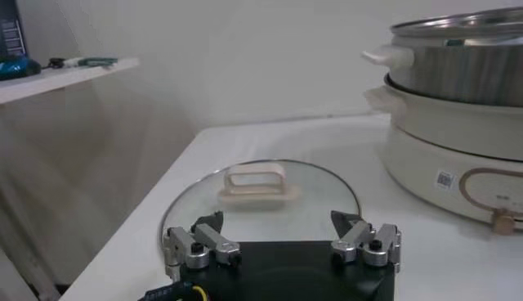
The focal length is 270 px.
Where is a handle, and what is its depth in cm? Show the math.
Position in the image: (395, 56)
Endpoints: (363, 57), (413, 57)
Span in pixels = 413 − 363 = 50 px
True span ≈ 6.0 cm
Depth = focal length × true span / span in pixels = 270 × 6.0 / 50 = 32.4 cm
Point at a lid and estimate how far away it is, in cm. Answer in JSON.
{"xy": [283, 214], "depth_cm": 38.2}
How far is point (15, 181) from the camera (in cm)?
94.6
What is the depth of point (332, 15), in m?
0.614
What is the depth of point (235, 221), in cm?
38.2
